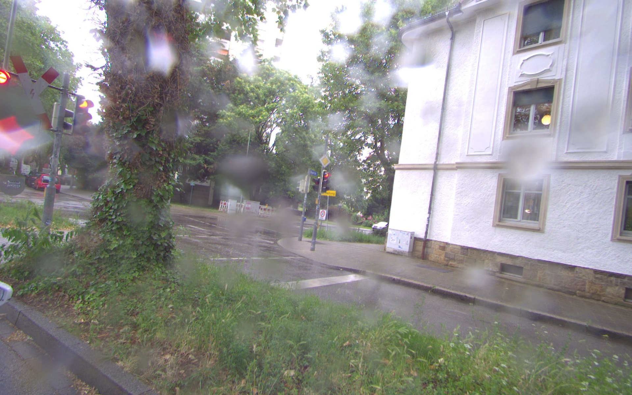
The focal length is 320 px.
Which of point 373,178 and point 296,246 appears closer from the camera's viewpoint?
point 296,246

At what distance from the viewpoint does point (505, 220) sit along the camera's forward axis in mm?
11383

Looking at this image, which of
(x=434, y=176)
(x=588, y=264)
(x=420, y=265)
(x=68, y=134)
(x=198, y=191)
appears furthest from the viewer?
(x=198, y=191)

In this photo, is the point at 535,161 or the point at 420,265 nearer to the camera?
the point at 535,161

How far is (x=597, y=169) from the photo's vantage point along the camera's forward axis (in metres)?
9.51

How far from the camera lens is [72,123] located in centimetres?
700

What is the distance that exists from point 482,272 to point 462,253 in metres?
0.93

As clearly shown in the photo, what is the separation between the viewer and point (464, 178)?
12.3 m

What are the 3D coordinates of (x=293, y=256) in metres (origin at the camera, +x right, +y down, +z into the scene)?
(-0.82, 1.65, 11.13)

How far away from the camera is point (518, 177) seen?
1103 centimetres

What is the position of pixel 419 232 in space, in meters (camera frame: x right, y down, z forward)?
(4.34, 1.06, 13.85)

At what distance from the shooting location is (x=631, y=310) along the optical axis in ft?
27.5

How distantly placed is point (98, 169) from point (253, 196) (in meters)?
17.7

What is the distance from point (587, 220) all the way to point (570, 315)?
3.88m

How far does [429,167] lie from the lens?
13.7 metres

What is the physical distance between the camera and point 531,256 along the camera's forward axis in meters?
10.5

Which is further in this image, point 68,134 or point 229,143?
point 229,143

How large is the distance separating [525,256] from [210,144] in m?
29.6

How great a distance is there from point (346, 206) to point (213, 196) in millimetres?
22415

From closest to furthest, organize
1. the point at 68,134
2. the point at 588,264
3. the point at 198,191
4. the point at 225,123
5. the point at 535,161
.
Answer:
1. the point at 68,134
2. the point at 588,264
3. the point at 535,161
4. the point at 225,123
5. the point at 198,191

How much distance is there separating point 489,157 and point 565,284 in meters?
4.62

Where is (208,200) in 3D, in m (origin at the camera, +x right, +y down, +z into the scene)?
(-16.21, -0.85, 48.38)

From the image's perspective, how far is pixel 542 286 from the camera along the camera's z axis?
10157 millimetres
